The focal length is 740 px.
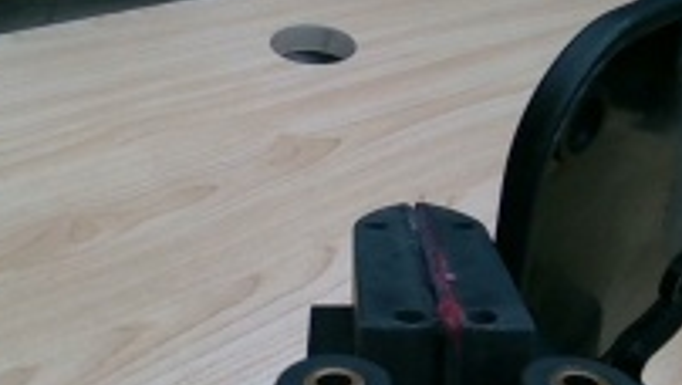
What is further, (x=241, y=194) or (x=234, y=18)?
(x=234, y=18)

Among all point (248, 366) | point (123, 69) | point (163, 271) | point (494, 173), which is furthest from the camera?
point (123, 69)

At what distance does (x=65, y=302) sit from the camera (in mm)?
256

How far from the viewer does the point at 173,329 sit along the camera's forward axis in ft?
0.822

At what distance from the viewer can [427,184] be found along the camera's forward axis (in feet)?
1.075

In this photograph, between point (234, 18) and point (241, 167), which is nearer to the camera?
point (241, 167)

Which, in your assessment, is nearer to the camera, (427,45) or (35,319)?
(35,319)

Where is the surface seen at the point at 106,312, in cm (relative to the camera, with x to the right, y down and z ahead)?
(-8.2, 4.2, 25.4)

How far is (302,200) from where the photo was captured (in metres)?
0.312

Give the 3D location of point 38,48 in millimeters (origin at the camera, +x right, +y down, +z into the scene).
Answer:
(-161, -76, 394)

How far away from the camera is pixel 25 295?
0.257 meters

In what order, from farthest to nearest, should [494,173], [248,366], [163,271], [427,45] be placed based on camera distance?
[427,45]
[494,173]
[163,271]
[248,366]

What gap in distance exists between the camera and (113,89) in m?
0.368

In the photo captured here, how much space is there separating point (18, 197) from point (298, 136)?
126 mm

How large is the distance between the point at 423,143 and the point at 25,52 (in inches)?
8.51

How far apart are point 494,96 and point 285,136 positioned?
12.0 cm

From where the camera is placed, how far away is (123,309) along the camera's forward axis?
25.6cm

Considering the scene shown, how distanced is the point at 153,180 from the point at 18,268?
69mm

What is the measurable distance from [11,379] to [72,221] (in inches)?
3.06

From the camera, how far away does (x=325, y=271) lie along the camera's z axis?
0.914ft

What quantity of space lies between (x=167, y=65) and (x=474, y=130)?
16.4 cm

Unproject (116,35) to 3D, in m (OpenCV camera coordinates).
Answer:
(-0.125, -0.087, 0.413)

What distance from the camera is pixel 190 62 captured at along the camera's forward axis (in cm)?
39.7
